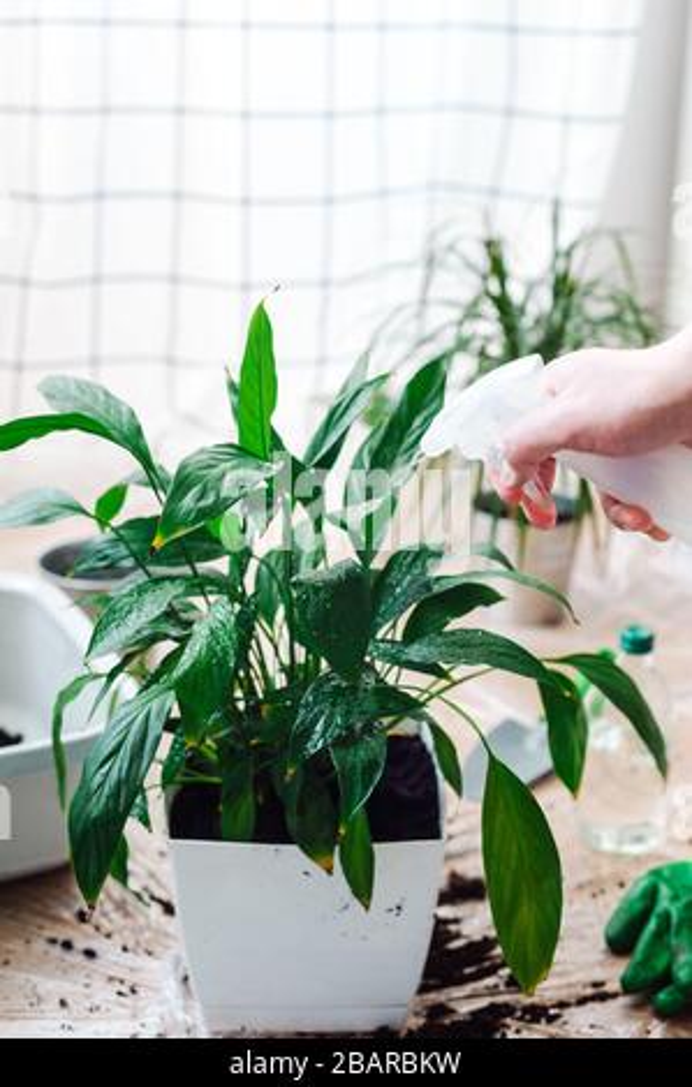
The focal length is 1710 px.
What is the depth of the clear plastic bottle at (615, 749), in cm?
153.3
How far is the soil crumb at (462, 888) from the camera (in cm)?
138.8
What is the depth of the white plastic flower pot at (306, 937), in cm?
115.4
